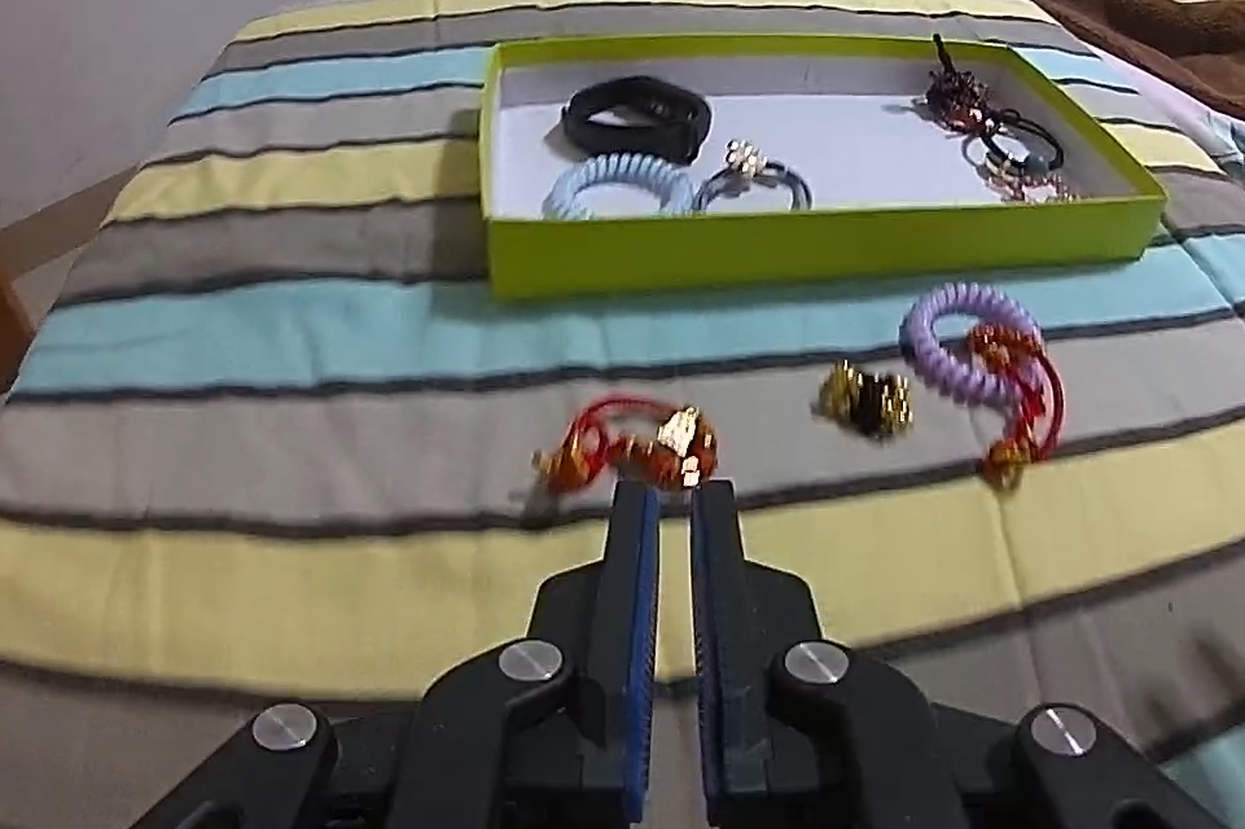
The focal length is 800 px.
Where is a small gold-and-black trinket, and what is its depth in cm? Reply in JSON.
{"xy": [867, 399], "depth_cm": 23.9}
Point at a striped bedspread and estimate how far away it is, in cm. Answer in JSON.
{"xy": [302, 557], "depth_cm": 18.8}
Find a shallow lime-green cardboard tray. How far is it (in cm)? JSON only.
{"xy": [822, 245], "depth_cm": 27.5}
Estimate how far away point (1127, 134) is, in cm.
39.8
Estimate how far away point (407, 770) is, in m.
0.060
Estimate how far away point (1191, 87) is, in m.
0.614
